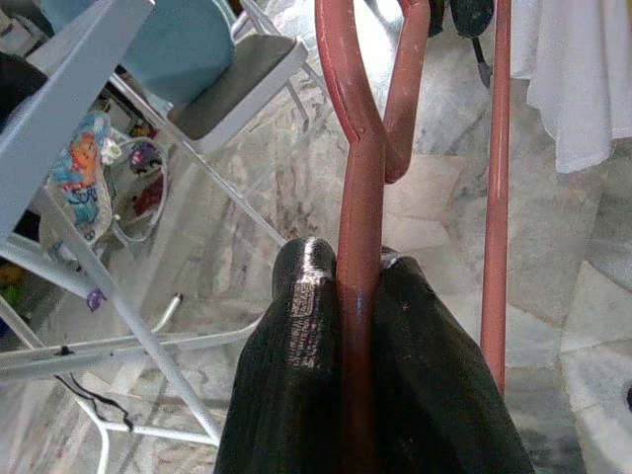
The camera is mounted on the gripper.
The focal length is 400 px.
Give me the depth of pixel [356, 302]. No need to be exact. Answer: Roughly 7cm.
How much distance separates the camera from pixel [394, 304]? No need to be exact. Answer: I'd say 7cm.
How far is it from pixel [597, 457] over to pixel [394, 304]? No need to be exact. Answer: It's about 79cm.
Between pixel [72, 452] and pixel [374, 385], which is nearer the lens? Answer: Pixel [374, 385] is nearer.
